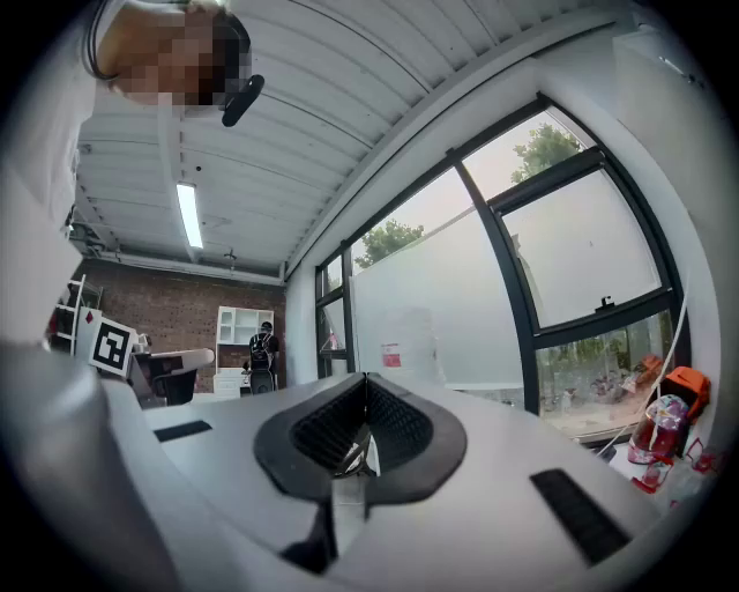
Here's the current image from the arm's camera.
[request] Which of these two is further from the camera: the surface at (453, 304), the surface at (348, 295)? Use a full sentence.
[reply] Of the pair the surface at (453, 304) and the surface at (348, 295), the one farther out is the surface at (348, 295).
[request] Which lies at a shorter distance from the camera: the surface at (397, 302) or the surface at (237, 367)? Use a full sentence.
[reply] Comparing the surface at (397, 302) and the surface at (237, 367), the smaller distance from the camera belongs to the surface at (397, 302).
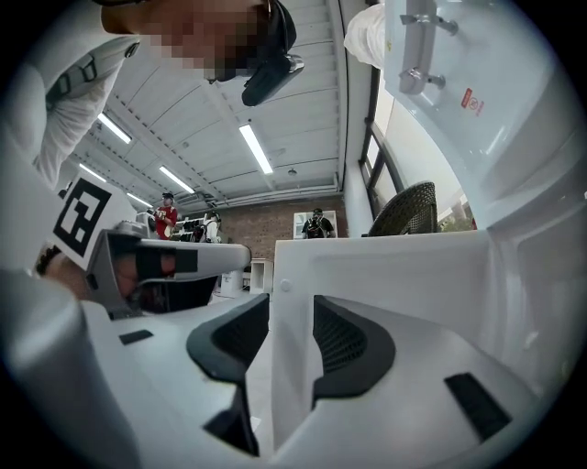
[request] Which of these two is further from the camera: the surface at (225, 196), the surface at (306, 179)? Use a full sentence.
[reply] Of the pair the surface at (225, 196) and the surface at (306, 179), the one farther out is the surface at (225, 196).
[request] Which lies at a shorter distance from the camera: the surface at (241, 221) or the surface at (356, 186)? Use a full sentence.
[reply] Comparing the surface at (241, 221) and the surface at (356, 186), the smaller distance from the camera belongs to the surface at (356, 186).
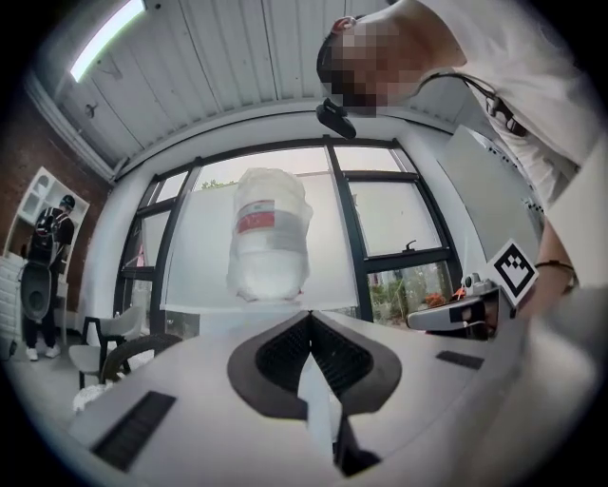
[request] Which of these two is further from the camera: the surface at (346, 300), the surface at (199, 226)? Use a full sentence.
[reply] Of the pair the surface at (346, 300) and the surface at (199, 226), the one farther out is the surface at (199, 226).
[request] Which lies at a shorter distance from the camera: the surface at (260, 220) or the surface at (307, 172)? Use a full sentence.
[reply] Comparing the surface at (260, 220) and the surface at (307, 172), the smaller distance from the camera belongs to the surface at (260, 220).
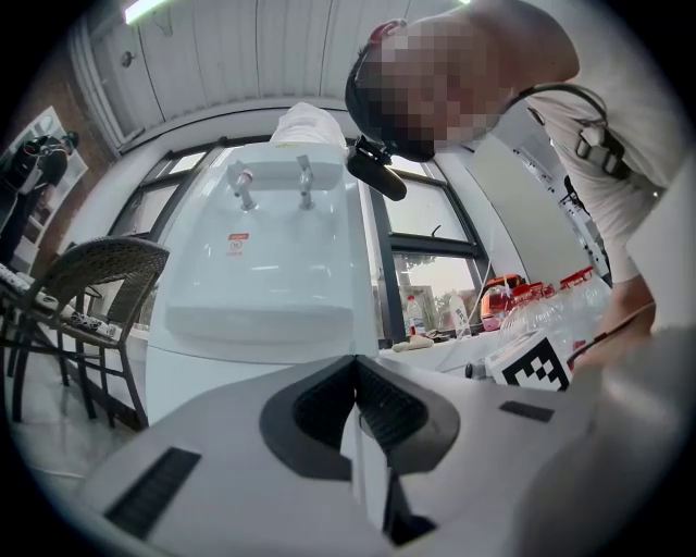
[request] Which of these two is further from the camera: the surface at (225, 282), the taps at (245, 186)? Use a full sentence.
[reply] Of the pair the surface at (225, 282) and the taps at (245, 186), the one farther out is the taps at (245, 186).
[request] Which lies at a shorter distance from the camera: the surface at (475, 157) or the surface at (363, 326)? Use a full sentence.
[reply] Comparing the surface at (475, 157) and the surface at (363, 326), the smaller distance from the camera belongs to the surface at (363, 326).
